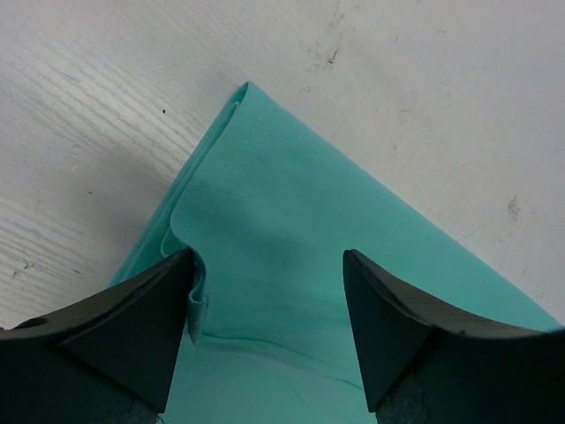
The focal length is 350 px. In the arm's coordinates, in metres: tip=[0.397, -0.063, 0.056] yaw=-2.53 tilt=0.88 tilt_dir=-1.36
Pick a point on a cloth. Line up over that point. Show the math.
Cloth: at (269, 205)
Spot straight below the gripper: (242, 242)
Gap right in the picture: about 0.015 m
Gap up in the picture: about 0.019 m
Picture right, in the arm's axes = (cos(yaw), sin(yaw)) = (cos(-2.53), sin(-2.53)) = (-0.819, -0.574)
Picture up, in the arm's axes = (-sin(yaw), cos(yaw)) = (0.574, -0.819)
Move = gap right * picture right + gap up * picture up = 0.015 * (-0.819, -0.574) + 0.019 * (0.574, -0.819) = (-0.001, -0.024) m
Target = tip + move = (0.397, -0.063) + (-0.001, -0.024) = (0.396, -0.087) m
Length of the move = sqrt((-0.001)^2 + (-0.024)^2) = 0.024 m
Lined up before the move (within 0.02 m)? 0.024 >= 0.02, so no
